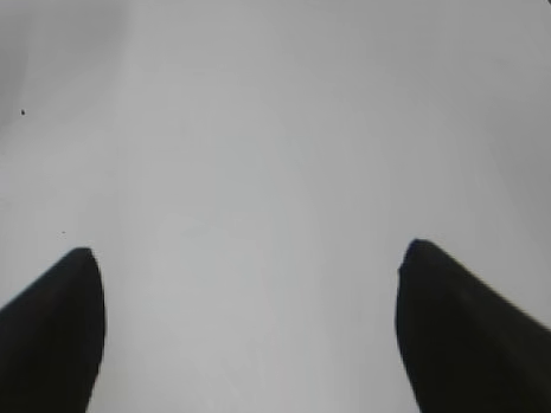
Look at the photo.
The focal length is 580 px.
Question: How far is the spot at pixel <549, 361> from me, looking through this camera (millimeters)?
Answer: 79 mm

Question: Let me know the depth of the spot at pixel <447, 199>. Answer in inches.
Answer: 14.9 in

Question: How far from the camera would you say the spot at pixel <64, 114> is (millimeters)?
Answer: 422 mm

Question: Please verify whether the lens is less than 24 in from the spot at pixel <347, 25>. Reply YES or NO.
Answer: YES

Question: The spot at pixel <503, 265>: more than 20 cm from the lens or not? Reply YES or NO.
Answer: YES

